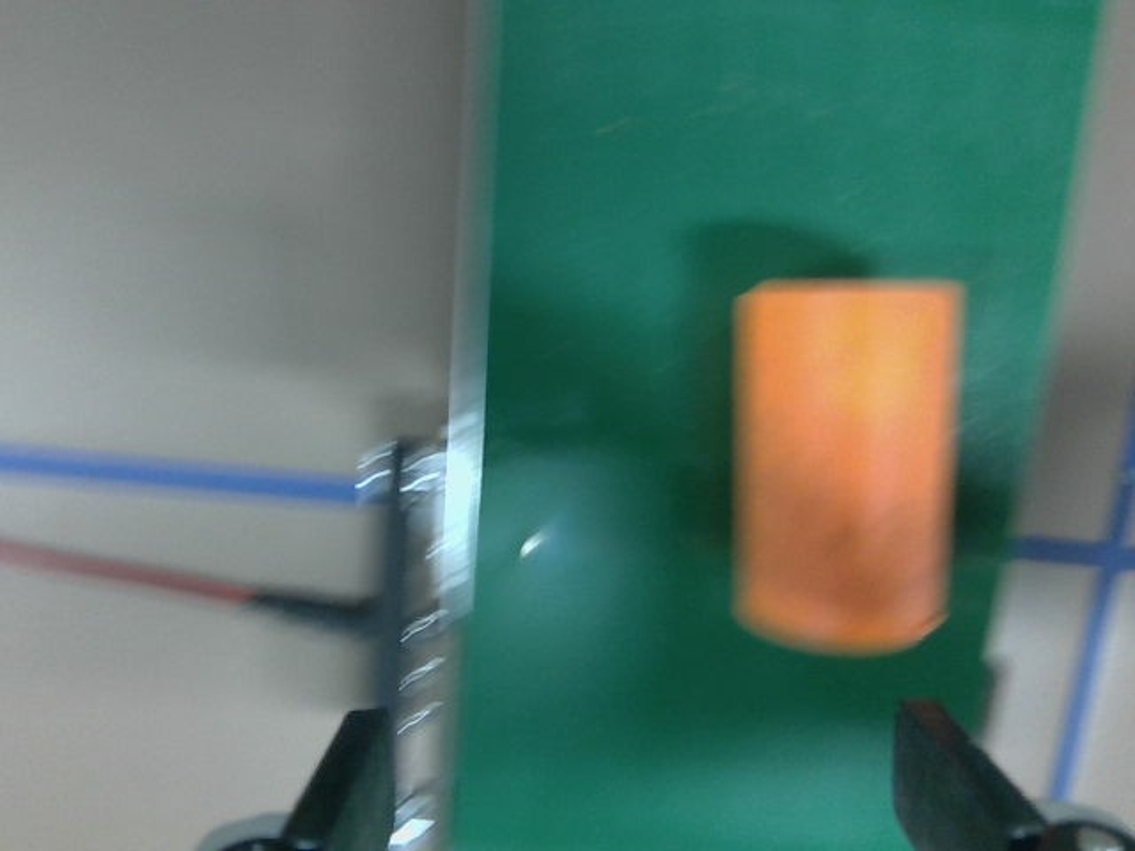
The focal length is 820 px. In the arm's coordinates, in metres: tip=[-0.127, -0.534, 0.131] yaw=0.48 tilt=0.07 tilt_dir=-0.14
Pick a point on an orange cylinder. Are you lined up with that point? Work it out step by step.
Orange cylinder: pixel (845, 390)
Where the gripper would land: (605, 599)
Offset right in the picture ≈ 0.060 m
Offset up in the picture ≈ 0.058 m
Picture right, in the arm's axes = (cos(yaw), sin(yaw)) = (cos(0.48), sin(0.48)) = (0.887, 0.462)
Picture up, in the arm's axes = (-sin(yaw), cos(yaw)) = (-0.462, 0.887)
Move = offset right × picture right + offset up × picture up = 0.060 × (0.887, 0.462) + 0.058 × (-0.462, 0.887) = (0.026, 0.079) m
Goal = tip + move = (-0.127, -0.534) + (0.026, 0.079) = (-0.101, -0.455) m
Distance to move = √(0.026² + 0.079²) = 0.083 m
Lined up (within 0.02 m)? 0.083 ≥ 0.02, so no
